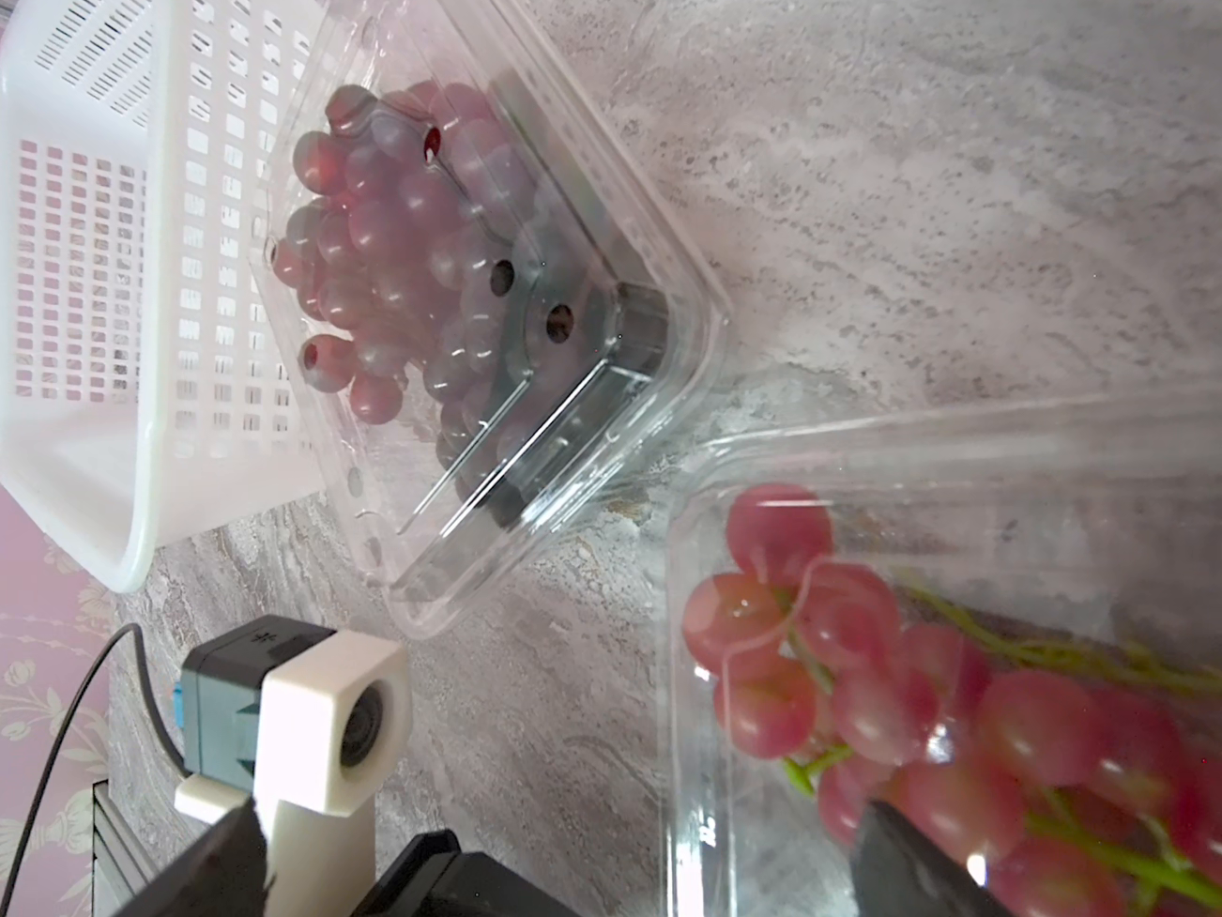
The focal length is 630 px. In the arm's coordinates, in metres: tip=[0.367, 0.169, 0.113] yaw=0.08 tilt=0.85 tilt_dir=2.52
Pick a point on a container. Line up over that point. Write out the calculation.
Container: at (1189, 549)
Where the gripper would land: (805, 694)
Offset right in the image ≈ 0.075 m
Offset up in the image ≈ 0.040 m
Image right, in the arm's axes = (cos(yaw), sin(yaw)) = (cos(0.08), sin(0.08)) = (0.997, 0.080)
Image up, in the arm's axes = (-sin(yaw), cos(yaw)) = (-0.080, 0.997)
Move = offset right × image right + offset up × image up = 0.075 × (0.997, 0.080) + 0.040 × (-0.080, 0.997) = (0.072, 0.046) m
Target = tip + move = (0.367, 0.169) + (0.072, 0.046) = (0.439, 0.215) m
Length of the move = √(0.072² + 0.046²) = 0.085 m
Lined up before moving (within 0.02 m)? 0.085 ≥ 0.02, so no
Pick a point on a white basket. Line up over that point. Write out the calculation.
White basket: at (157, 37)
Where the gripper would land: (805, 694)
Offset right in the image ≈ -0.168 m
Offset up in the image ≈ 0.192 m
Image right, in the arm's axes = (cos(yaw), sin(yaw)) = (cos(0.08), sin(0.08)) = (0.997, 0.080)
Image up, in the arm's axes = (-sin(yaw), cos(yaw)) = (-0.080, 0.997)
Move = offset right × image right + offset up × image up = -0.168 × (0.997, 0.080) + 0.192 × (-0.080, 0.997) = (-0.183, 0.178) m
Target = tip + move = (0.367, 0.169) + (-0.183, 0.178) = (0.184, 0.347) m
Length of the move = √((-0.183)² + 0.178²) = 0.255 m
Lined up before moving (within 0.02 m)? 0.255 ≥ 0.02, so no
